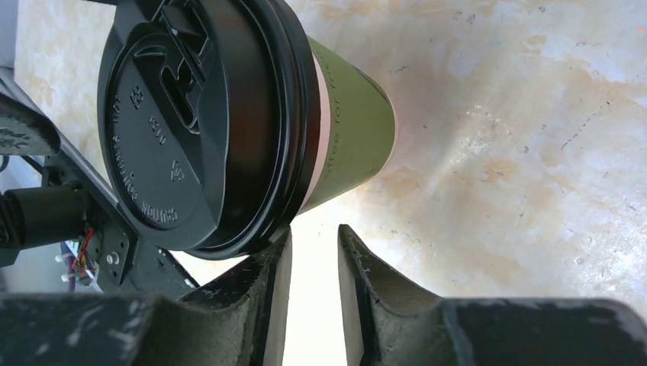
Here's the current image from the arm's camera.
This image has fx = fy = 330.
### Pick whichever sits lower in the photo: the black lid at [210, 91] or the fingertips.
the fingertips

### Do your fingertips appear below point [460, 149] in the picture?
yes

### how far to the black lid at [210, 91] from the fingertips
8.7 centimeters

